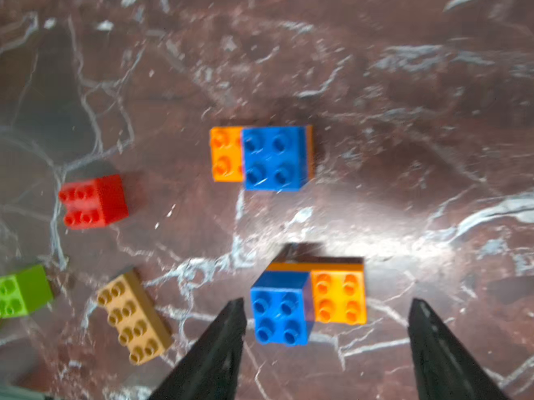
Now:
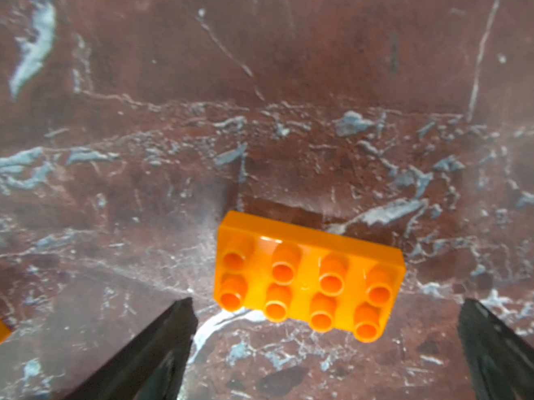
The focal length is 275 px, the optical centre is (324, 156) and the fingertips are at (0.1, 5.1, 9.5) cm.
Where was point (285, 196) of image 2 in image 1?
out of view
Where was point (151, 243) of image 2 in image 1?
[475, 133]
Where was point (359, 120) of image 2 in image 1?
out of view
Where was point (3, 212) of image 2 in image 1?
[379, 83]
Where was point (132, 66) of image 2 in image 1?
out of view
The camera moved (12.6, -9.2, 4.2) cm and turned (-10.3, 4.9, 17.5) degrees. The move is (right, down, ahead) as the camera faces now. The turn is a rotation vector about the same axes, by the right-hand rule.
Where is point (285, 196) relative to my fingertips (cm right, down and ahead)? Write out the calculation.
Same point in image 1: out of view, so can't triangulate
Depth ~ 9.6 cm
Right of the camera = (x - centre x) * depth / focal length = (285 - 324) * 9.6 / 275 = -1.4 cm
Down from the camera = (y - centre y) * depth / focal length = (196 - 156) * 9.6 / 275 = 1.4 cm
Offset = (right, down, depth) - fingertips = (-1.4, 1.4, 9.6) - (0.1, 5.1, 9.5) = (-1.5, -3.7, 0.1) cm
Between the fingers? no
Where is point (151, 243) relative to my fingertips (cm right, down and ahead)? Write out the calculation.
Same point in image 1: (475, 133)
Lens distortion: small
With the camera's turn undone = (475, 133) rotated by (10.3, -4.9, -17.5) degrees = (431, 43)
Parallax in x = 431 - 151 = 280 px
Pixels from centre = 431 - 324 = 107 px
Depth = (focal length * move right - pixels from centre * move ahead) / parallax = (275 * 12.6 - 107 * 4.2) / 280 = (3465 - 449.4) / 280 = 3015.6 / 280 = 10.8 cm
Right of the camera ~ -6.8 cm
Down from the camera ~ 3.2 cm
Offset = (right, down, depth) - fingertips = (-6.8, 3.2, 10.8) - (0.1, 5.1, 9.5) = (-6.9, -1.9, 1.3) cm
Between the fingers? no
